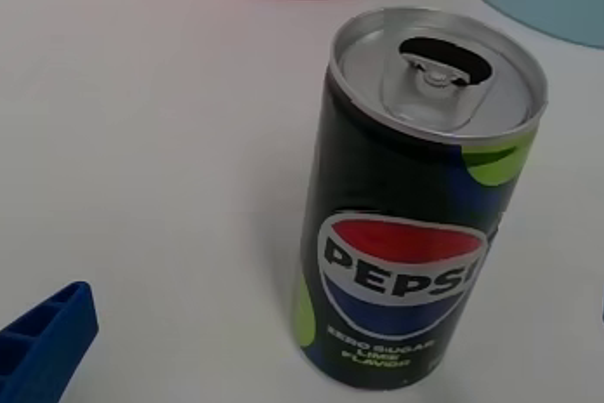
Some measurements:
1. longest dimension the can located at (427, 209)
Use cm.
about 11.0 centimetres
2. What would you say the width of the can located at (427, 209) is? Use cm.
about 4.9 centimetres
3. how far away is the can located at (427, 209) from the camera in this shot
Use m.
about 0.153 metres
